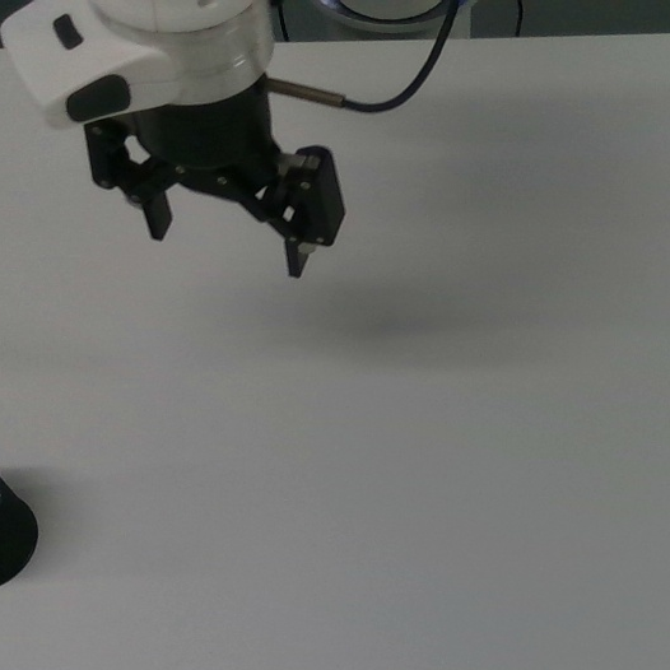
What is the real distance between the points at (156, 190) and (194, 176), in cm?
2.9
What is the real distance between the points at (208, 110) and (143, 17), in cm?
6.8
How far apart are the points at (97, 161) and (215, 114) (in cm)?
12.8
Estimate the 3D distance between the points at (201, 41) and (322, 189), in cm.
13.3
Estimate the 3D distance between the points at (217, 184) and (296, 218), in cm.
5.7
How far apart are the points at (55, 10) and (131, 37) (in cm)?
4.8
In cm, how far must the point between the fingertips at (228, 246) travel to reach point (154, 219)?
4.9
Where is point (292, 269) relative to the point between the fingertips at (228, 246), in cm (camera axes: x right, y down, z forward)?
4.4, 1.7, -1.5
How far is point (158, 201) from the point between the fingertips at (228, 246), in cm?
5.1
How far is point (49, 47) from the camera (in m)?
0.544
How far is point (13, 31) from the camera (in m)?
0.552
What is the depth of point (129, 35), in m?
0.537
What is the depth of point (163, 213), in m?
0.732
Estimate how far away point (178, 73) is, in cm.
55.4
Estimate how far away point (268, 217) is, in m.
0.675
